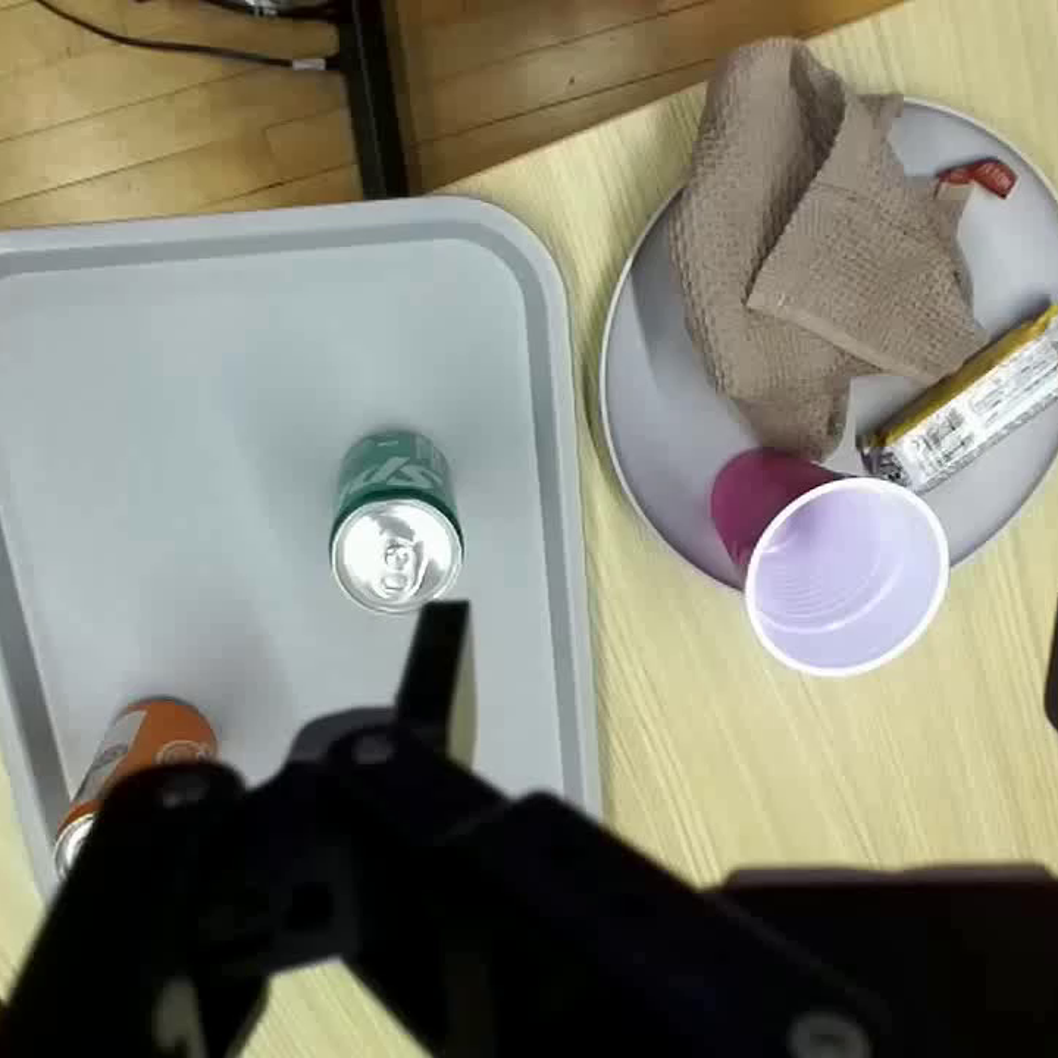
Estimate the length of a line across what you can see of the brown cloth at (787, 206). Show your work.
True span ≈ 15.9 cm
Endpoints: (708, 86), (897, 372)
Span in pixels = √((897 - 708)² + (372 - 86)²) = 343 px
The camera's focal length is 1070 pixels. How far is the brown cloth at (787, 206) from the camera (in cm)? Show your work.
Depth = focal length · true span / span in pixels = 1070 · 15.9 / 343 = 49.6 cm
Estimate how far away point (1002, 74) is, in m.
0.53
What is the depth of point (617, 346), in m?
0.54
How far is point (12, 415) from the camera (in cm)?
50.9
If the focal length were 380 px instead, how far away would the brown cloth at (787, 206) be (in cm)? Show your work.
Depth = focal length · true span / span in pixels = 380 · 15.9 / 343 = 17.6 cm
